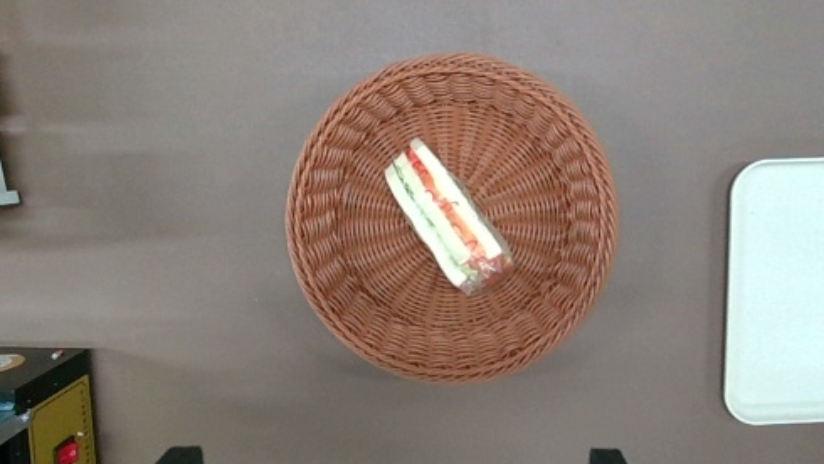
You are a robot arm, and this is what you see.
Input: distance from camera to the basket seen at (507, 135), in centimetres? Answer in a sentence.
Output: The camera is separated from the basket seen at (507, 135) by 60.7 cm.
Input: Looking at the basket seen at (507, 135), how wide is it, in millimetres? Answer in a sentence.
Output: Side to side, the width of the basket seen at (507, 135) is about 291 mm.
